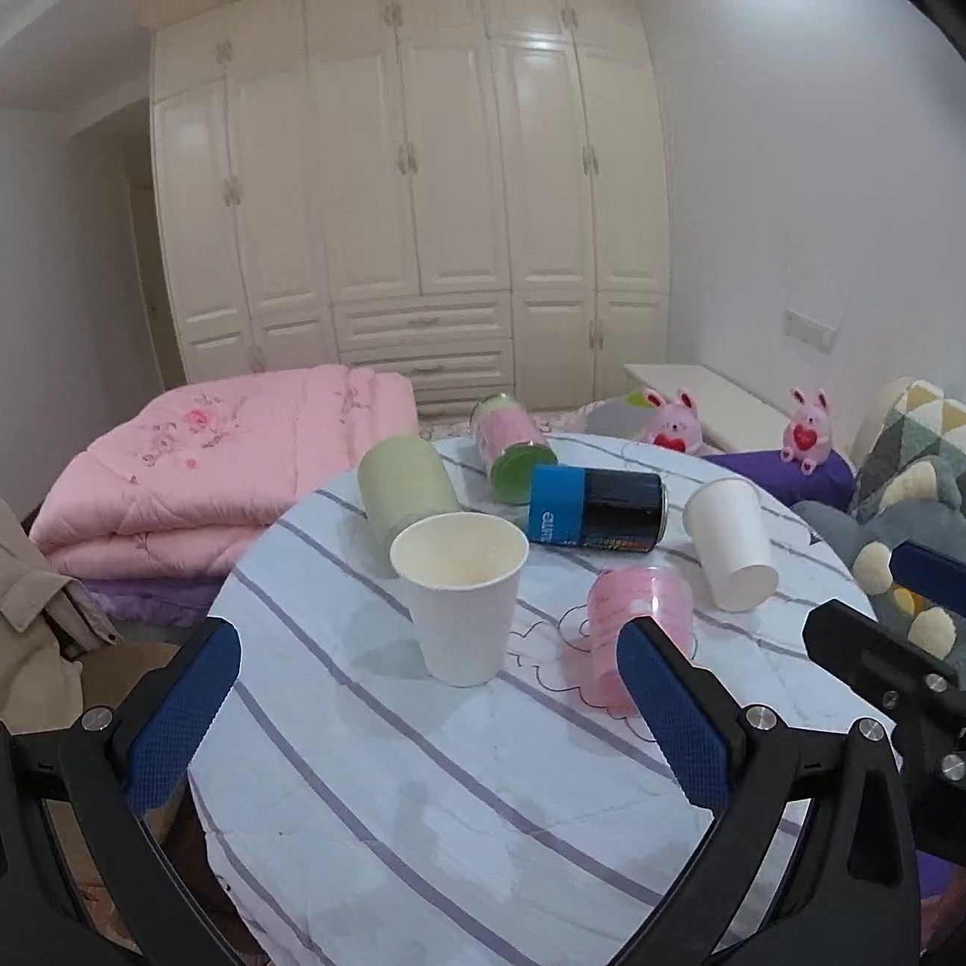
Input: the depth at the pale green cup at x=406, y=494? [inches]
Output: ~13.5 in.
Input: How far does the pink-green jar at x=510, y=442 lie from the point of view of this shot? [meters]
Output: ~0.404 m.
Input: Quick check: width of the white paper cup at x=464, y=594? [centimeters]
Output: ~6.0 cm.
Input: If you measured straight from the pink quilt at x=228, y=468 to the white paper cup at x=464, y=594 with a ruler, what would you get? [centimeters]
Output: ~81.2 cm.
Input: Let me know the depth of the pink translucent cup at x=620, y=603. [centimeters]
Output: ~23.1 cm.
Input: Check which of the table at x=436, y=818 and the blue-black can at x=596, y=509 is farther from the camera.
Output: The blue-black can.
